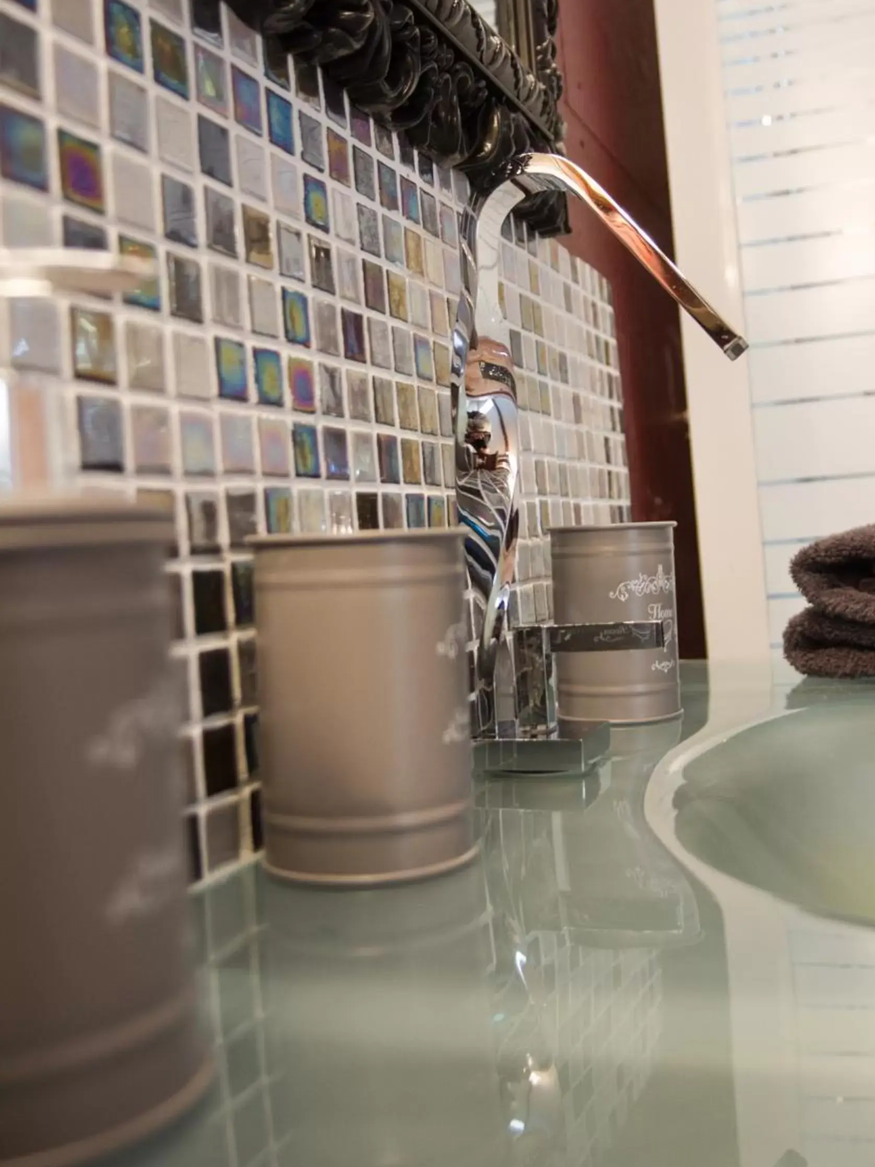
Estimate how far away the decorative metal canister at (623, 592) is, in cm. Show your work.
Endpoints: (613, 524), (620, 725)
True size: about 12.5 cm
Size in pixels = sqrt((620 - 613)^2 + (725 - 524)^2) = 201 px
Focal length: about 1210 px
Depth = focal length * true size / size in pixels = 1210 * 12.5 / 201 = 75.2 cm
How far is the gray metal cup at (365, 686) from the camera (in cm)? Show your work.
Endpoints: (361, 532), (376, 885)
True size: about 12.3 cm
Size in pixels = sqrt((376 - 361)^2 + (885 - 532)^2) = 353 px
Depth = focal length * true size / size in pixels = 1210 * 12.3 / 353 = 42.2 cm
